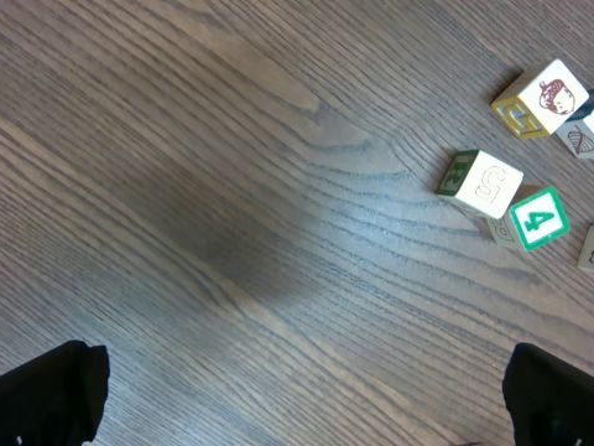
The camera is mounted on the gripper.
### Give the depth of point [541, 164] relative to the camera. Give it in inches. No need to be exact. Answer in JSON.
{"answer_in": 10}

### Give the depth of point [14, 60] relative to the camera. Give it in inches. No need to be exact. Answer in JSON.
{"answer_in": 9}

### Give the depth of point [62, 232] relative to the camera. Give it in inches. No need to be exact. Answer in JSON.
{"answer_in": 10}

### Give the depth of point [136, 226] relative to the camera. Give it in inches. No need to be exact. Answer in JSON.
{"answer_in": 10}

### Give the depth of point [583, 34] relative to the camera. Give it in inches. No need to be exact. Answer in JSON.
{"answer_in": 10}

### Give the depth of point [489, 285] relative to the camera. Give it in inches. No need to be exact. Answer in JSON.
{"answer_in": 10}

